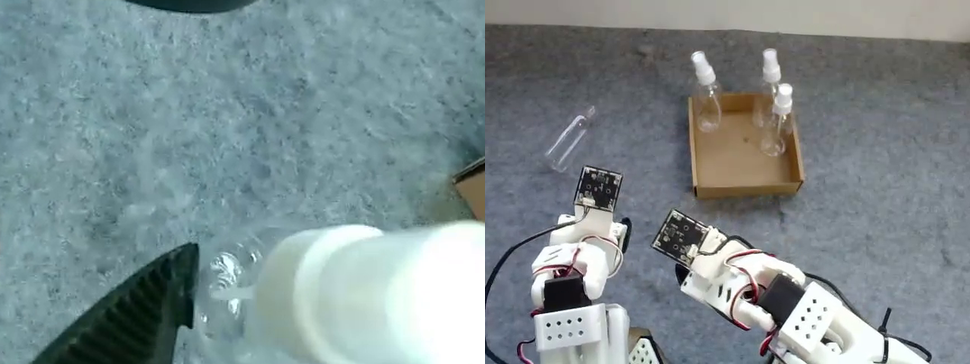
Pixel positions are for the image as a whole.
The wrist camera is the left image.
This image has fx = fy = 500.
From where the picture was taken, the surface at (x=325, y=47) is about 8.9 inches away.
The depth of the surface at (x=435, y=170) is 8.5 inches.
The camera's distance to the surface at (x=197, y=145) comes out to 8.2 inches.
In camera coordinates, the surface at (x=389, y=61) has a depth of 9.0 inches.
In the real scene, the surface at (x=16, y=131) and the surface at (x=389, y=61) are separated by 6.4 inches, point to point.
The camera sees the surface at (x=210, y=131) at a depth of 8.3 inches.
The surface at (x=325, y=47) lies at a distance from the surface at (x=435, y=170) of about 2.9 inches.
